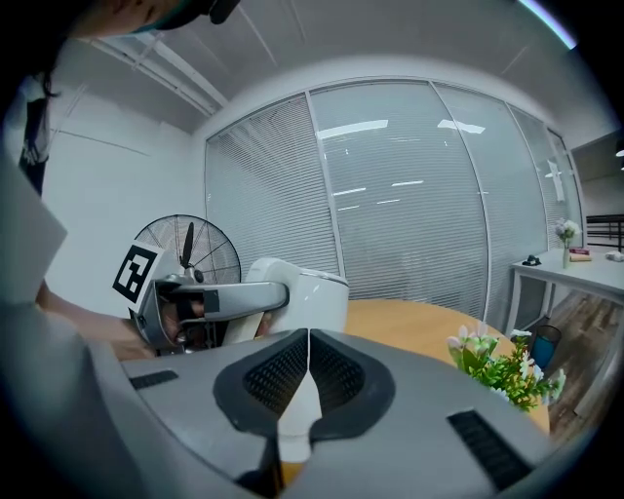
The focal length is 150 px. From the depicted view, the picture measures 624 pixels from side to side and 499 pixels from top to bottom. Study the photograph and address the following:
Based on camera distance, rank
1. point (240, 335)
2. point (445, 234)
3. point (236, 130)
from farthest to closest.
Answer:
point (236, 130), point (445, 234), point (240, 335)

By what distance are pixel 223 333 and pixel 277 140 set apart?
118.2 centimetres

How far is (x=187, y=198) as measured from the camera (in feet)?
3.57

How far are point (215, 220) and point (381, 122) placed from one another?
142.1cm

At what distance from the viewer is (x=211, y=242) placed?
83.3 centimetres

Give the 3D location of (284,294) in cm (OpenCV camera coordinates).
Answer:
(-2.8, 4.2, 13.9)

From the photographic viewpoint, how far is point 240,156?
96.9 cm

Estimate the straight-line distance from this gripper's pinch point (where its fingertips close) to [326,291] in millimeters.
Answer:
94

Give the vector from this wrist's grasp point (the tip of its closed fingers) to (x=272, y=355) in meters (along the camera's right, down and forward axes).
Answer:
(-0.015, 0.003, -0.038)

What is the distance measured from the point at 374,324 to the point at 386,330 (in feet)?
0.22

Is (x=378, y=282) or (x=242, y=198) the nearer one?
(x=378, y=282)

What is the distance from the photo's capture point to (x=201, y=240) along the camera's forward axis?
0.78m

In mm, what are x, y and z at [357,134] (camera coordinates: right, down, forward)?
(288, -767, 782)

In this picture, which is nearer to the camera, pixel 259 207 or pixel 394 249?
pixel 394 249

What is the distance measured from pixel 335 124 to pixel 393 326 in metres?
1.19

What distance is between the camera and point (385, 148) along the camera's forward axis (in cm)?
75.6

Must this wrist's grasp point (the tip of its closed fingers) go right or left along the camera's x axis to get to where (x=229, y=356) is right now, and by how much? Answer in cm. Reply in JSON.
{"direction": "left", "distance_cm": 3.5}

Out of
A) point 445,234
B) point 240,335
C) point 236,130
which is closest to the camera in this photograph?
point 240,335

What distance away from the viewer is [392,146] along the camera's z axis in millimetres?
744

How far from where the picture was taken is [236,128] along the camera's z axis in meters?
0.96

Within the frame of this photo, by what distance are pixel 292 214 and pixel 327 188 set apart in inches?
10.61

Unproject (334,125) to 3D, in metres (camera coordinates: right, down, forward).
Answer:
(0.148, -0.855, 0.805)

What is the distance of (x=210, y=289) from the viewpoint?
0.11 m

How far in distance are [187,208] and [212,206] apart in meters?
0.32

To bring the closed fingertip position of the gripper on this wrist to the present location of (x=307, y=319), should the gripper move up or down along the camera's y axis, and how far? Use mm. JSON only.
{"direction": "down", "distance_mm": 32}

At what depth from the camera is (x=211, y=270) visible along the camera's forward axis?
0.86 metres

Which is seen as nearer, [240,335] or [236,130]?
[240,335]
